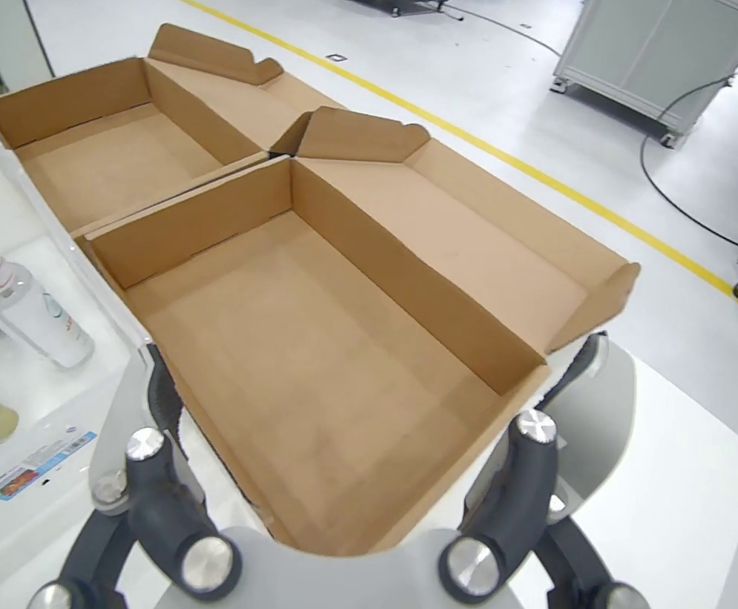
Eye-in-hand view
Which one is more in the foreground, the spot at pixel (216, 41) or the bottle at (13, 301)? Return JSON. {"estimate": "bottle at (13, 301)"}
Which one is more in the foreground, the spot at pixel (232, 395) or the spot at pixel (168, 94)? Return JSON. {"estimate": "spot at pixel (232, 395)"}
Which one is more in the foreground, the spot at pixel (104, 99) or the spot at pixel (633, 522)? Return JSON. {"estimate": "spot at pixel (633, 522)"}
